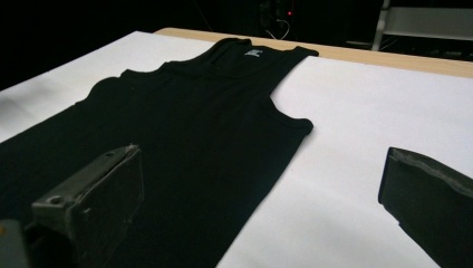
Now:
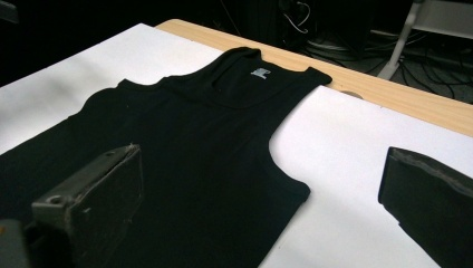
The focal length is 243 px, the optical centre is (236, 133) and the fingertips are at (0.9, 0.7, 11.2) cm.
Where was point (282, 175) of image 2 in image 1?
[285, 118]
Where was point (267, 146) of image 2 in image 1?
[269, 99]
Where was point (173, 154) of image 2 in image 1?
[181, 116]
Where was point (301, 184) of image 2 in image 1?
[304, 120]
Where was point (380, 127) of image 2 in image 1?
[367, 77]
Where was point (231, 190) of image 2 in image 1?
[240, 134]
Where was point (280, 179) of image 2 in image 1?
[284, 120]
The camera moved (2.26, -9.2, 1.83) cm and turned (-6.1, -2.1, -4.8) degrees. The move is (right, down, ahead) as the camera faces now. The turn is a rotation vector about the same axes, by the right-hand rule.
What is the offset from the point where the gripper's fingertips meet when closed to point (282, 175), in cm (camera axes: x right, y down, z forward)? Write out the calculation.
Same point in image 1: (285, 118)
Lens distortion: small
With the camera's turn undone = (285, 118) rotated by (6.1, 2.1, 4.8) degrees = (297, 96)
Disparity in y = 96 - 175 = -79 px
Pixels from centre = 96 - 133 = -37 px
Depth = (focal length * move down - pixels from centre * move ahead) / disparity = (243 * (-9.2) - (-37) * 1.83) / (-79) = (-2235.6 - (-67.71)) / (-79) = -2167.89 / (-79) = 27.4 cm
Right of the camera = (x - centre x) * depth / focal length = (282 - 236) * 27.4 / 243 = 5.2 cm
Down from the camera = (y - centre y) * depth / focal length = (175 - 133) * 27.4 / 243 = 4.7 cm
Offset = (right, down, depth) - fingertips = (5.2, 4.7, 27.4) - (0.9, 0.7, 11.2) = (4.3, 4.0, 16.2) cm
Between the fingers? no
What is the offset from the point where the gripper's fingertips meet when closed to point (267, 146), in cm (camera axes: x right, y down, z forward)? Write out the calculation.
Same point in image 1: (269, 99)
Lens distortion: small
With the camera's turn undone = (269, 99) rotated by (6.1, 2.1, 4.8) degrees = (283, 75)
Disparity in y = 75 - 146 = -71 px
Pixels from centre = 75 - 133 = -58 px
Depth = (focal length * move down - pixels from centre * move ahead) / disparity = (243 * (-9.2) - (-58) * 1.83) / (-71) = (-2235.6 - (-106.14)) / (-71) = -2129.46 / (-71) = 30.0 cm
Right of the camera = (x - centre x) * depth / focal length = (267 - 236) * 30.0 / 243 = 3.8 cm
Down from the camera = (y - centre y) * depth / focal length = (146 - 133) * 30.0 / 243 = 1.6 cm
Offset = (right, down, depth) - fingertips = (3.8, 1.6, 30.0) - (0.9, 0.7, 11.2) = (2.9, 0.9, 18.8) cm
Between the fingers? no
